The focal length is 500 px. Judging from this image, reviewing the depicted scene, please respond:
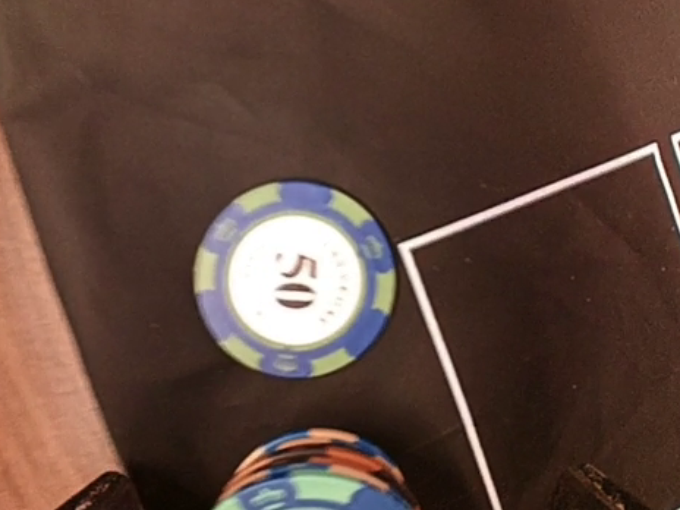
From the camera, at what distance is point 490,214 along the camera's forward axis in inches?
4.04

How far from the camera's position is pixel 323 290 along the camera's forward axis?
9.9 centimetres

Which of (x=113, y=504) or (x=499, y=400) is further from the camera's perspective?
(x=499, y=400)

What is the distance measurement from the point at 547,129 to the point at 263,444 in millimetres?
93

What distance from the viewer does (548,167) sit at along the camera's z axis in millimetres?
103

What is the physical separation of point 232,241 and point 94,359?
0.134ft

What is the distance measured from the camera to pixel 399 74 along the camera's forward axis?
0.10m

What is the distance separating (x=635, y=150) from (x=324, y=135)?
2.94 inches

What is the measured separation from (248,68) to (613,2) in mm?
94

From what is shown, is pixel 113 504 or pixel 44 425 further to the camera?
pixel 44 425

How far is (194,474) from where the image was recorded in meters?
0.10

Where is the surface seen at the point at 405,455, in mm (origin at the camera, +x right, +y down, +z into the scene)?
(14, 43, 101)

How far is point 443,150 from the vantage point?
0.335 ft

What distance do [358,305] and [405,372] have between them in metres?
0.02

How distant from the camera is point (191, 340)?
99 mm

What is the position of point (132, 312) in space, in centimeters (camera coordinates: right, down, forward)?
(-4.4, 1.2, 9.8)

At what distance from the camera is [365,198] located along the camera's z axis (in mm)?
101

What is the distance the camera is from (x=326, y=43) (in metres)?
0.10

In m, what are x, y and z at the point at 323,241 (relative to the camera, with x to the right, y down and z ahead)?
(-0.003, -0.003, 0.099)

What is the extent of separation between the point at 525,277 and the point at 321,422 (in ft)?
0.17

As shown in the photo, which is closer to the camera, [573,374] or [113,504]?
[113,504]
